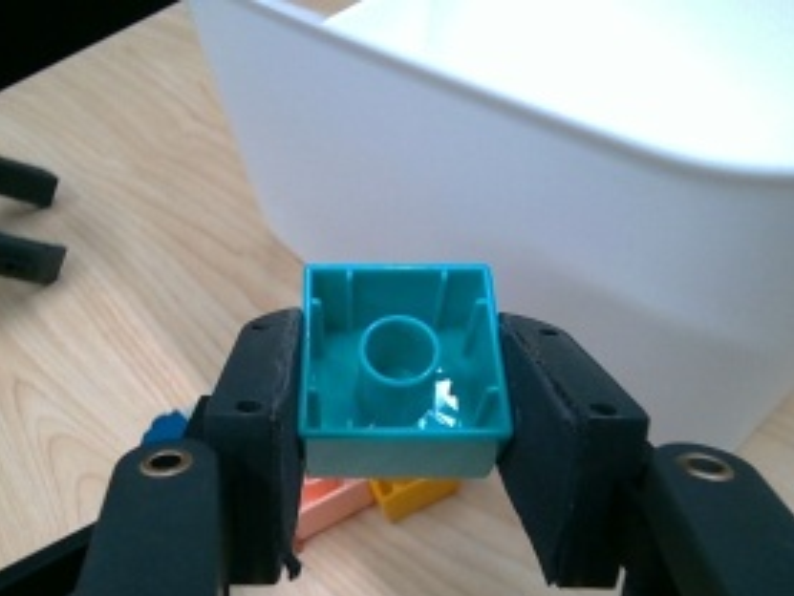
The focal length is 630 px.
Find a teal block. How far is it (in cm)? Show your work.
Pixel: (368, 402)
Edges: (405, 265), (405, 477)
Apparent size = 477 - 265 = 212 px
Actual size ~ 3.5 cm
Depth = focal length * actual size / apparent size = 630 * 3.5 / 212 = 10.4 cm
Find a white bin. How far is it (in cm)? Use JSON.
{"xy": [680, 156], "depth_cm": 11.0}
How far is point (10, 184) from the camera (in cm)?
38.0
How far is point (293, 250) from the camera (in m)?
0.31
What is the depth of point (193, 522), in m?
0.06
